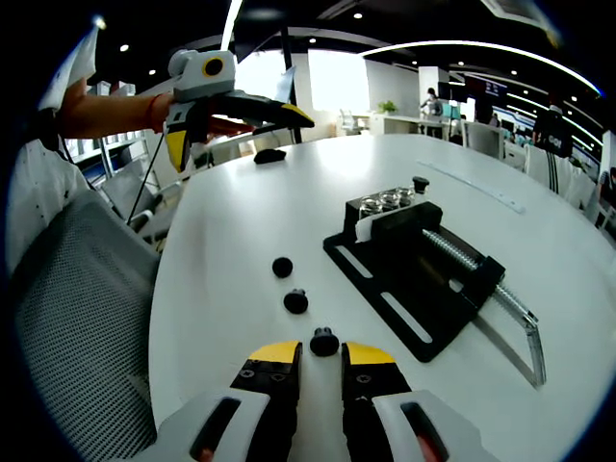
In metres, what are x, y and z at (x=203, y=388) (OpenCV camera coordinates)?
(-0.078, 0.098, 0.099)

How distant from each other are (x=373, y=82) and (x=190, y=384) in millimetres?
6006

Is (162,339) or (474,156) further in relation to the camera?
(474,156)

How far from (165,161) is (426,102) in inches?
215.77

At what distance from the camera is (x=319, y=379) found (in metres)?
0.11

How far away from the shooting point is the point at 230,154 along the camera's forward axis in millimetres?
2062

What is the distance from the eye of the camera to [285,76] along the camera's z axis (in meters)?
0.68

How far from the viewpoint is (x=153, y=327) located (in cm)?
13.6

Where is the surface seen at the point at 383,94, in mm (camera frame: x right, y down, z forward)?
(1793, -4060, 4176)

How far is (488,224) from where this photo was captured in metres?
0.22

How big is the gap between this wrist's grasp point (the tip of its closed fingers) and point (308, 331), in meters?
0.01

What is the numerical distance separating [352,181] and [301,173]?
0.12 m

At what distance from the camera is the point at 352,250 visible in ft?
0.65

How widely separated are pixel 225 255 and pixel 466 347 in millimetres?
245

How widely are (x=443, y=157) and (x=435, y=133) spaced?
3.92 meters

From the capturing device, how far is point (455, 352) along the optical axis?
0.10 m

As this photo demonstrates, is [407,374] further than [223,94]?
No

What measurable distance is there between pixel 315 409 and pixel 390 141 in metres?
0.84

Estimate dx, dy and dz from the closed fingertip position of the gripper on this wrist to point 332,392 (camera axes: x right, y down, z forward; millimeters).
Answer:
(5, 26, -26)

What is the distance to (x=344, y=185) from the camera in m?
0.34

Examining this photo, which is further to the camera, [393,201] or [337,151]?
[337,151]

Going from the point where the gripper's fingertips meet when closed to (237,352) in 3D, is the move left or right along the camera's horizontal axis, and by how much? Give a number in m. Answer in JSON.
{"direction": "left", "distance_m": 0.061}

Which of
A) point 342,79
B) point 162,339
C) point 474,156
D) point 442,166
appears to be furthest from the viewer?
point 342,79

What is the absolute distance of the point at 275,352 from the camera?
95 millimetres

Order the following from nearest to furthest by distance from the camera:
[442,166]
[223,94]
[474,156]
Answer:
[223,94] → [442,166] → [474,156]

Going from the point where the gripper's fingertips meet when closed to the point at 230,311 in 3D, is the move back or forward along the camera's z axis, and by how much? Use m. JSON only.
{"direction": "forward", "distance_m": 0.028}

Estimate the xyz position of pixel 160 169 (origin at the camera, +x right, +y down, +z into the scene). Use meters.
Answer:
(-3.010, -1.462, 2.877)
